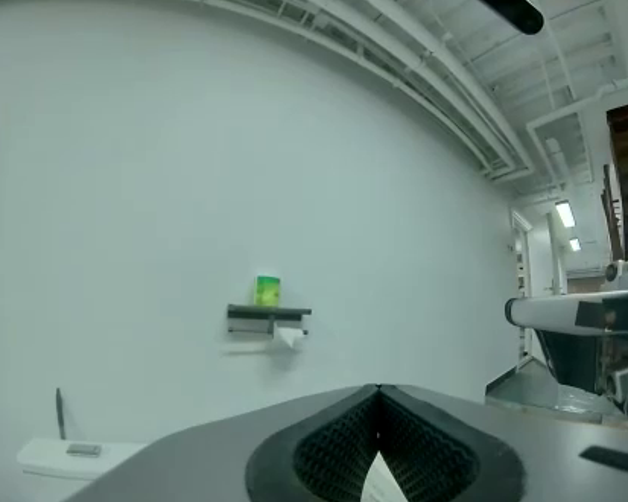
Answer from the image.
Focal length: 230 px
Depth of pixel <536, 361> minus depth of pixel <374, 339>?
0.96 m
Guess how far pixel <230, 198> is from the lens.
0.91 m
Depth reading at pixel <452, 364>?
1.29 m
In terms of depth, which comes first from the camera: pixel <567, 355> or pixel <528, 343>?
pixel <567, 355>
Looking at this photo, what's the depth of pixel <469, 279>?
1.54 m
